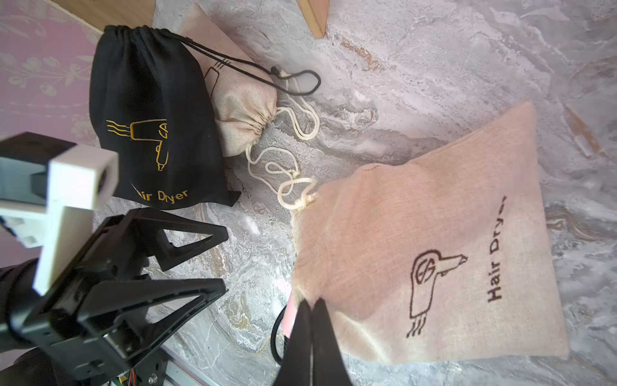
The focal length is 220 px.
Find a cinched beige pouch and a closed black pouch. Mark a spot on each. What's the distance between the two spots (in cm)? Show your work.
Cinched beige pouch: at (241, 107), depth ≈ 27.8 cm
Closed black pouch: at (149, 116), depth ≈ 26.0 cm
Difference in the image plane ≈ 10.5 cm
Depth difference = 27.8 - 26.0 = 1.8 cm
Straight-line distance = √(difference in the image plane² + depth difference²) = √(10.5² + 1.8²) = 10.7 cm
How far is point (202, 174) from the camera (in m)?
0.284
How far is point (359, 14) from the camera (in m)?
0.284
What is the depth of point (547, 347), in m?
0.183
